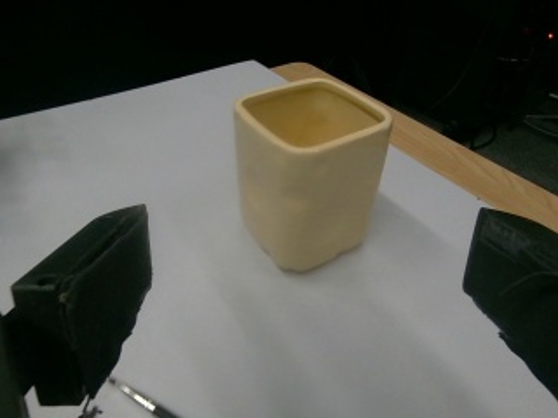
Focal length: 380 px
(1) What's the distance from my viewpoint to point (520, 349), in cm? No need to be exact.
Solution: 8 centimeters.
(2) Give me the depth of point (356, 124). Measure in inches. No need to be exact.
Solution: 11 inches.
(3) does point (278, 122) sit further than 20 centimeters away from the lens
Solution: Yes.
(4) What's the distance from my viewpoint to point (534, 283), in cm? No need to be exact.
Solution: 7 centimeters.
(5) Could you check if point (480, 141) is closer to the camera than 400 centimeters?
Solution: Yes.
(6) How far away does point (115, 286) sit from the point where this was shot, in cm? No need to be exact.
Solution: 7 centimeters.
